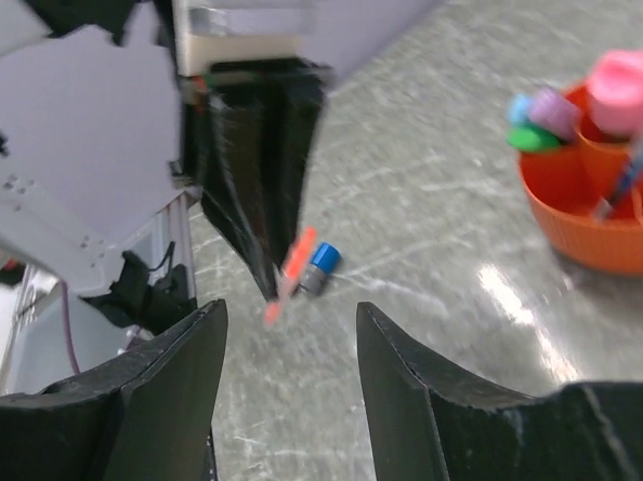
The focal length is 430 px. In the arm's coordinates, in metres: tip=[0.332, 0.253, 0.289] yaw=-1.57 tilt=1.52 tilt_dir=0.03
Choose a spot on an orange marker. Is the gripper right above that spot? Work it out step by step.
Orange marker: at (298, 259)
Spot straight below the gripper: (496, 453)
Offset right in the picture ≈ -0.040 m
Offset up in the picture ≈ 0.075 m
Picture right, in the arm's axes = (cos(yaw), sin(yaw)) = (cos(-1.57), sin(-1.57)) = (0.001, -1.000)
Picture up, in the arm's axes = (-sin(yaw), cos(yaw)) = (1.000, 0.001)
Move = offset right * picture right + offset up * picture up = -0.040 * (0.001, -1.000) + 0.075 * (1.000, 0.001) = (0.075, 0.040) m
Target = tip + move = (0.332, 0.253) + (0.075, 0.040) = (0.407, 0.293) m
Distance to move = sqrt(0.075^2 + 0.040^2) = 0.085 m
Lined up (within 0.02 m)? 0.085 >= 0.02, so no
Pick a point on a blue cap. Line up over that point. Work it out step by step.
Blue cap: at (516, 114)
Spot straight below the gripper: (496, 453)
Offset right in the picture ≈ 0.102 m
Offset up in the picture ≈ 0.212 m
Picture right, in the arm's axes = (cos(yaw), sin(yaw)) = (cos(-1.57), sin(-1.57)) = (0.001, -1.000)
Picture up, in the arm's axes = (-sin(yaw), cos(yaw)) = (1.000, 0.001)
Move = offset right * picture right + offset up * picture up = 0.102 * (0.001, -1.000) + 0.212 * (1.000, 0.001) = (0.212, -0.102) m
Target = tip + move = (0.332, 0.253) + (0.212, -0.102) = (0.544, 0.151) m
Distance to move = sqrt(0.212^2 + (-0.102)^2) = 0.235 m
Lined up already (within 0.02 m)? 0.235 >= 0.02, so no
